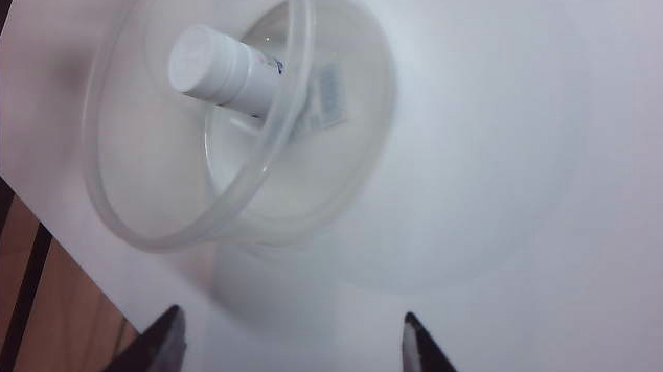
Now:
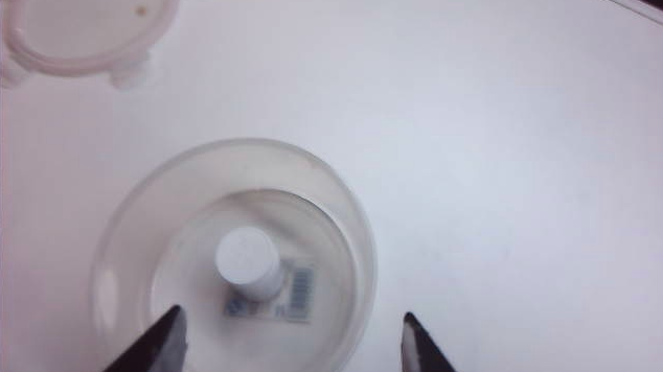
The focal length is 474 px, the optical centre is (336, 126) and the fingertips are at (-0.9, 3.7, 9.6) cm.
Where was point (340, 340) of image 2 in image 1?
[383, 123]
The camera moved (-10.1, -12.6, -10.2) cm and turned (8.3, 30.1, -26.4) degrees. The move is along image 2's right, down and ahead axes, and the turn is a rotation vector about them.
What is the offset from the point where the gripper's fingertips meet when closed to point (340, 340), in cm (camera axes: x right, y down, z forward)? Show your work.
In image 1: (383, 123)
Lens distortion: small
With the camera's turn undone = (383, 123) rotated by (-8.3, -30.1, 26.4) degrees = (108, 156)
Shift in x = 108 - 340 = -232 px
Pixels from centre = 108 - 336 = -228 px
Depth = (focal length × move right - pixels from centre × move ahead) / shift = (474 × (-10.1) - (-228) × (-10.2)) / (-232) = (-4787.4 - 2325.6) / (-232) = -7113 / (-232) = 30.7 cm
Right of the camera = (x - centre x) × depth / focal length = (340 - 336) × 30.7 / 474 = 0.3 cm
Down from the camera = (y - centre y) × depth / focal length = (340 - 126) × 30.7 / 474 = 13.9 cm
From the fingertips = (right, down, depth) - fingertips = (0.3, 13.9, 30.7) - (-0.9, 3.7, 9.6) = (1.2, 10.2, 21.1) cm
Would closing now pinch that exact spot? no
